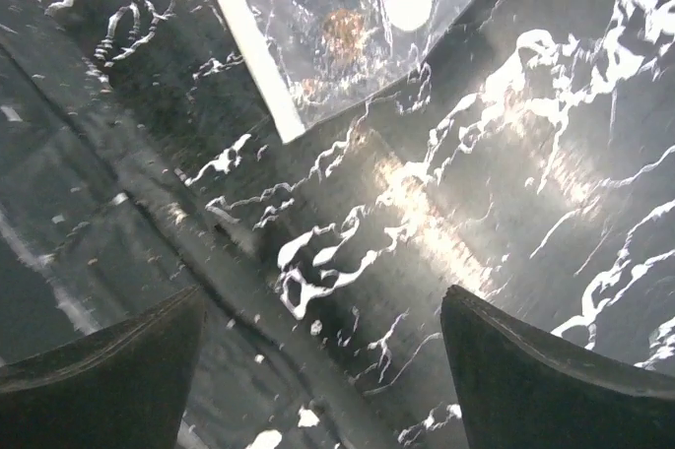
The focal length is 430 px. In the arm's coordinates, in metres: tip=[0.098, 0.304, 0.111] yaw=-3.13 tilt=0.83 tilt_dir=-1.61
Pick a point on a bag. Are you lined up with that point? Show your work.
Bag: at (330, 49)
Spot straight below the gripper: (312, 266)
Offset right in the picture ≈ 0.010 m
Offset up in the picture ≈ 0.123 m
Picture right, in the arm's axes = (cos(yaw), sin(yaw)) = (cos(-3.13), sin(-3.13)) = (-1.000, -0.012)
Picture up, in the arm's axes = (-sin(yaw), cos(yaw)) = (0.012, -1.000)
Move = offset right × picture right + offset up × picture up = 0.010 × (-1.000, -0.012) + 0.123 × (0.012, -1.000) = (-0.009, -0.123) m
Goal = tip + move = (0.098, 0.304) + (-0.009, -0.123) = (0.089, 0.181) m
Distance to move = √((-0.009)² + (-0.123)²) = 0.123 m
Lined up (within 0.02 m)? 0.123 ≥ 0.02, so no
